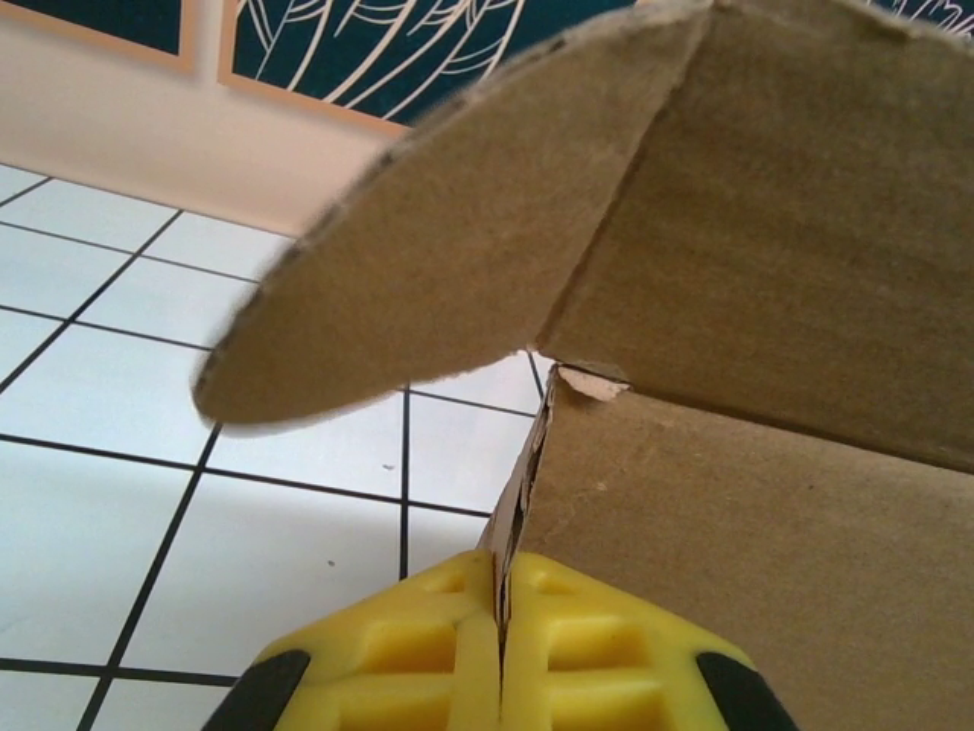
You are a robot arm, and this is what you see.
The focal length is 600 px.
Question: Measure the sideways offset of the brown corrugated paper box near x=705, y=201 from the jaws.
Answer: right by 18 millimetres

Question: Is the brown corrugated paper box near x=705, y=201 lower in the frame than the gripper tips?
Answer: no

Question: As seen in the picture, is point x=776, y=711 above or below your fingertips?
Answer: below

